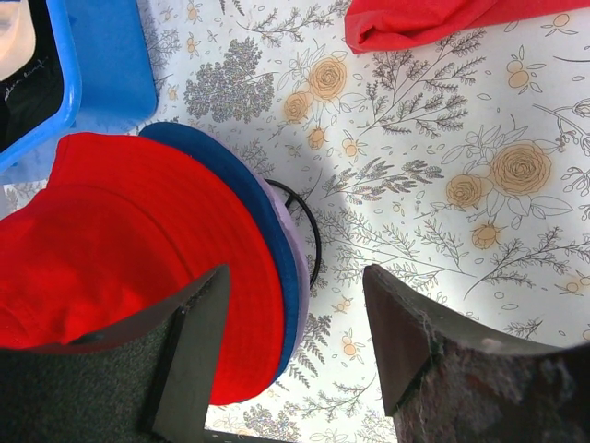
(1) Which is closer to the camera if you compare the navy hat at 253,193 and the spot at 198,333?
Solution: The spot at 198,333
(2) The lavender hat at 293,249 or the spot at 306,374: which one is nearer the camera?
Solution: The lavender hat at 293,249
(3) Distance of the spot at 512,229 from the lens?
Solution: 10.8 in
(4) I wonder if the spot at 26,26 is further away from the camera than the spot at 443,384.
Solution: Yes
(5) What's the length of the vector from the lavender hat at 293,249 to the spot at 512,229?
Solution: 6.7 in
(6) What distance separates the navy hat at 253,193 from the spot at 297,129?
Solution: 5.4 in
